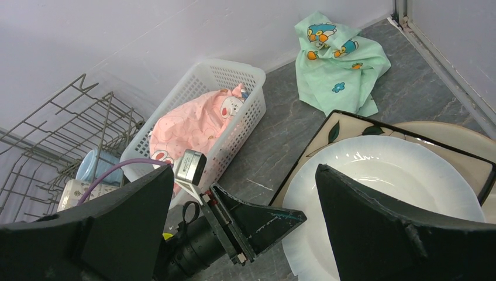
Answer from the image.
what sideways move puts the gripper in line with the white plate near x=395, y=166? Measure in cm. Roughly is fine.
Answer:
right 18 cm
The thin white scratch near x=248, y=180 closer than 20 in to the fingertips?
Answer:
yes
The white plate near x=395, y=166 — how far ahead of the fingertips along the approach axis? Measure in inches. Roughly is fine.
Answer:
approximately 3 in
